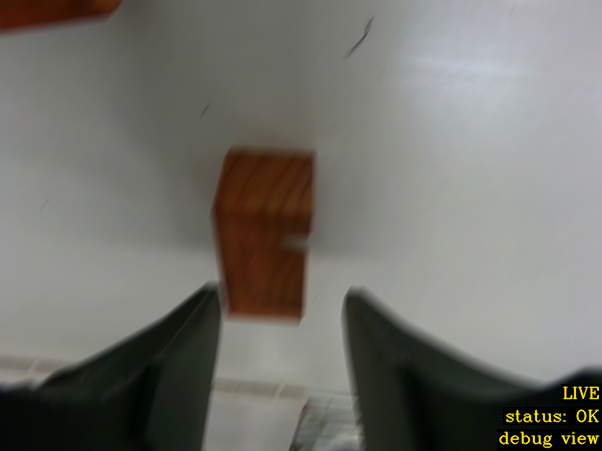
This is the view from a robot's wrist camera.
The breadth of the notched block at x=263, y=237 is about 1.0 in.
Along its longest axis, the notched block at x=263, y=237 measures 2.4 in.
